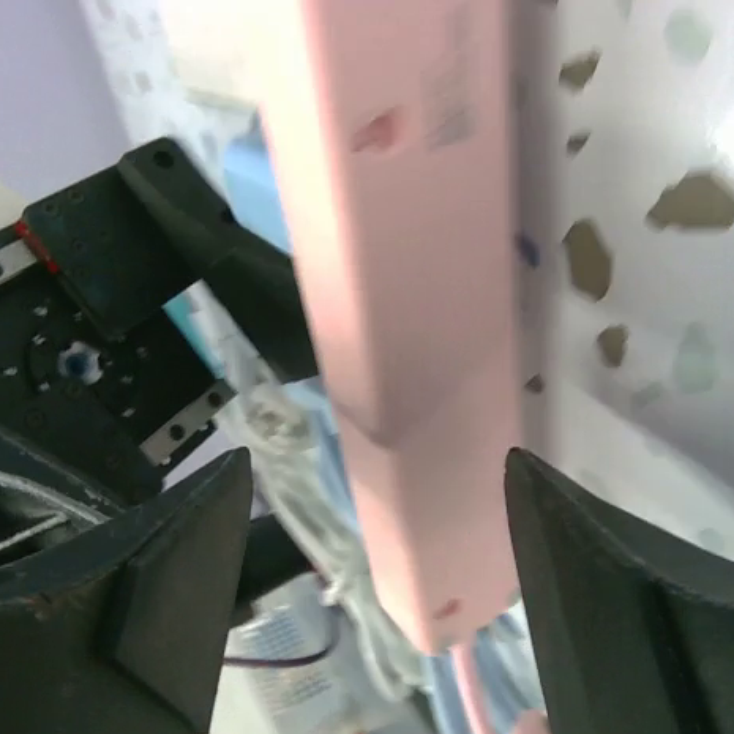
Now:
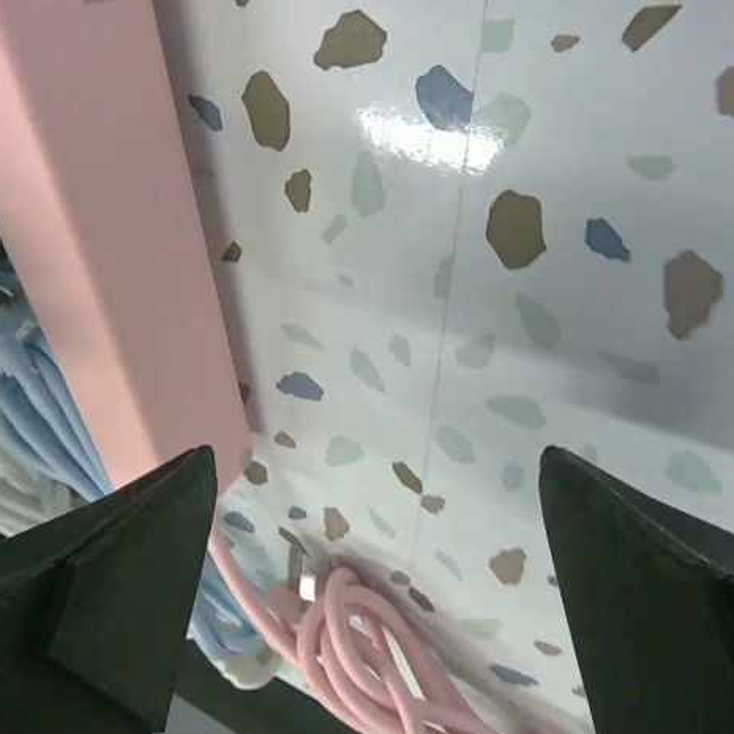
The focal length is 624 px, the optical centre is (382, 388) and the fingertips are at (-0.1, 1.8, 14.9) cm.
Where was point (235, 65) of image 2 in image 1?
[560, 208]
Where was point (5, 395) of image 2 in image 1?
[327, 445]
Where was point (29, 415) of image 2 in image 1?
[340, 470]
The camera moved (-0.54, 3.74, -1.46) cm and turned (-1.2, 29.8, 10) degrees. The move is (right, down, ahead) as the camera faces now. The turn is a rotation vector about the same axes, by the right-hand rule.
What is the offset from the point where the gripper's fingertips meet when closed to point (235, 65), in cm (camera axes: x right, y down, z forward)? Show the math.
Match in image 1: (560, 208)
Lens distortion: small
Corrected for the turn = (560, 208) rotated by (1.2, -29.8, -10) degrees = (193, 193)
Disparity in y = 193 - 65 = 128 px
Pixels from centre = 193 - 388 = -195 px
Depth = (focal length * move down - pixels from centre * move ahead) / disparity = (624 * 3.74 - (-195) * (-1.46)) / 128 = (2333.76 - 284.7) / 128 = 2049.06 / 128 = 16.0 cm
Right of the camera = (x - centre x) * depth / focal length = (235 - 382) * 16.0 / 624 = -3.8 cm
Down from the camera = (y - centre y) * depth / focal length = (65 - 388) * 16.0 / 624 = -8.3 cm
From the fingertips = (right, down, depth) - fingertips = (-3.8, -8.3, 16.0) - (-0.1, 1.8, 14.9) = (-3.7, -10.1, 1.1) cm
Between the fingers? no
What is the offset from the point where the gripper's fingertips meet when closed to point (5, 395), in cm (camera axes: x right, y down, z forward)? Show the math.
Match in image 1: (327, 445)
Lens distortion: small
Corrected for the turn = (327, 445) rotated by (1.2, -29.8, -10) degrees = (-36, 485)
Disparity in y = 485 - 395 = 90 px
Pixels from centre = 485 - 388 = 97 px
Depth = (focal length * move down - pixels from centre * move ahead) / disparity = (624 * 3.74 - 97 * (-1.46)) / 90 = (2333.76 - (-141.62)) / 90 = 2475.38 / 90 = 27.5 cm
Right of the camera: about -16.9 cm
Down from the camera: about 0.3 cm
From the fingertips = (right, down, depth) - fingertips = (-16.9, 0.3, 27.5) - (-0.1, 1.8, 14.9) = (-16.8, -1.5, 12.6) cm
Between the fingers? no
